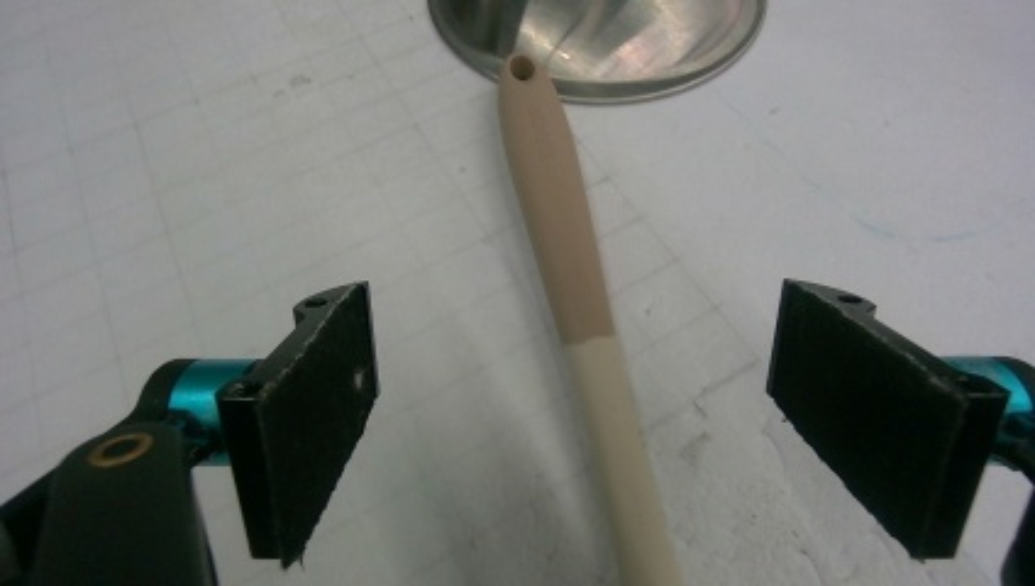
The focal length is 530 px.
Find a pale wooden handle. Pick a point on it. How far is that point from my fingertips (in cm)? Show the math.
Where the fingertips would meet: at (559, 323), depth ≈ 11.2 cm
Pale wooden handle: at (533, 123), depth ≈ 17.7 cm
Forward = object depth − fingertip depth = 17.7 − 11.2 = 6.5 cm
Right of the fingertips ≈ -0.4 cm
Down from the fingertips ≈ -6.3 cm
Total distance = √(forward² + right² + down²) = √(6.5² + (-0.4)² + (-6.3)²) = 9.1 cm
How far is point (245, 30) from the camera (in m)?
0.228
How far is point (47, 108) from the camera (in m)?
0.210
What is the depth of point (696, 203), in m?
0.179
